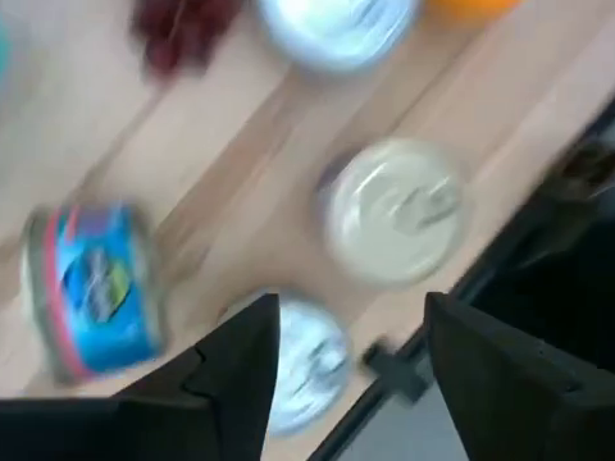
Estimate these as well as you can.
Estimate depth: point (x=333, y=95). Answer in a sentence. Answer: Point (x=333, y=95) sits about 26 cm away.
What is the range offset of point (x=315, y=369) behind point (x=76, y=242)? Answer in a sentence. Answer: The gap is 9 cm.
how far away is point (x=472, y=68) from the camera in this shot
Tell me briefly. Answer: Looks like 28 cm.
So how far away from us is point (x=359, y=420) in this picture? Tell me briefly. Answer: Looks like 31 cm.
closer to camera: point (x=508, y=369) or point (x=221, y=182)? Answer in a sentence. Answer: That's point (x=508, y=369).
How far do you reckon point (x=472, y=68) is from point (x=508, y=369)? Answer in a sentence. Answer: My estimate is 26 cm.
